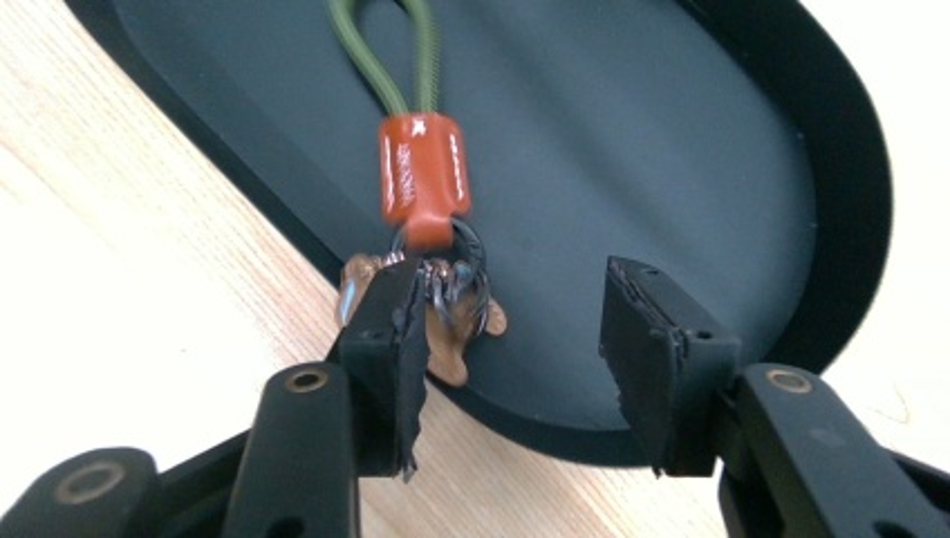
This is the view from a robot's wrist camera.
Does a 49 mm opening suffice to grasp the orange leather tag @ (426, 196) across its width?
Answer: yes
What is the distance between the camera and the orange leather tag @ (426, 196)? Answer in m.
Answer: about 0.149 m
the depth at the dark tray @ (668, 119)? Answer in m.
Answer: about 0.168 m
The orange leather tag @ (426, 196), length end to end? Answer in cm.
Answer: about 4.3 cm
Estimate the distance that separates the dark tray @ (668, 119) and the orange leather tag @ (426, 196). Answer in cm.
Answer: about 8.9 cm
